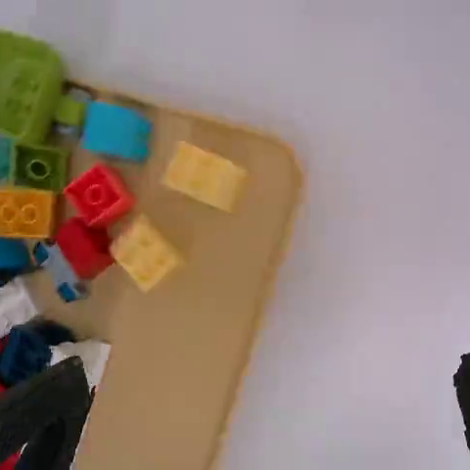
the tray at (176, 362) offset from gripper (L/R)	Left by 6.7 centimetres.
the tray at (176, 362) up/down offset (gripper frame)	Down by 12.3 centimetres.
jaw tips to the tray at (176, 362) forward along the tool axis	13.2 centimetres.
